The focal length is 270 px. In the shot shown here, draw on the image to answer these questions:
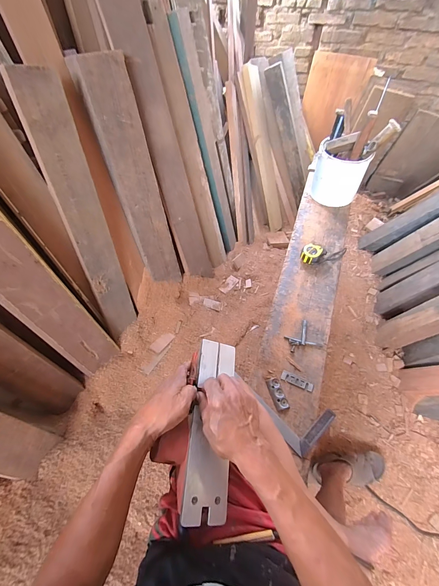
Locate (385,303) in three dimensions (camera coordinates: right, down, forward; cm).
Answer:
(82.4, 5.4, 134.2)

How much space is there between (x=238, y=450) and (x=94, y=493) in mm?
204

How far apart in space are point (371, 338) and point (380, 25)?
1532mm

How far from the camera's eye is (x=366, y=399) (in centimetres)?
120.4

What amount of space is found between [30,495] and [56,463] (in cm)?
7.6

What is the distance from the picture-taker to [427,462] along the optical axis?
42.18 inches

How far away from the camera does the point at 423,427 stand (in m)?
1.131

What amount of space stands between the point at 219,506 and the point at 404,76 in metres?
2.067

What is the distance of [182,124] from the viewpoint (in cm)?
90.4

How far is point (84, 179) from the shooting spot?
724mm

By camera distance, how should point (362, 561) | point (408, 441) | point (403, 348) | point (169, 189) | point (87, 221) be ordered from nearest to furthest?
point (362, 561)
point (87, 221)
point (169, 189)
point (408, 441)
point (403, 348)

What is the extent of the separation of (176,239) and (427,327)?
3.464 ft

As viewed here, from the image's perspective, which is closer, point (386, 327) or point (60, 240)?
point (60, 240)

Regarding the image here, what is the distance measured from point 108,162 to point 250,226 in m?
0.915

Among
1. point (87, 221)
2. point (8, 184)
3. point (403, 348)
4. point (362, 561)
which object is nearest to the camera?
point (362, 561)

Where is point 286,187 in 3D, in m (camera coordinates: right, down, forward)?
(0.390, -0.609, 1.560)

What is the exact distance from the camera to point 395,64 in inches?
55.75

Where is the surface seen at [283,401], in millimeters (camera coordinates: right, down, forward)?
(160, 269, 672)

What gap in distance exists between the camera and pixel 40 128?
2.011ft

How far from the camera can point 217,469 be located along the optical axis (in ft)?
1.452

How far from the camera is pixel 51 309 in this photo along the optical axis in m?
0.720

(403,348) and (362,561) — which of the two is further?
(403,348)

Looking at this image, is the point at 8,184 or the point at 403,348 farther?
the point at 403,348
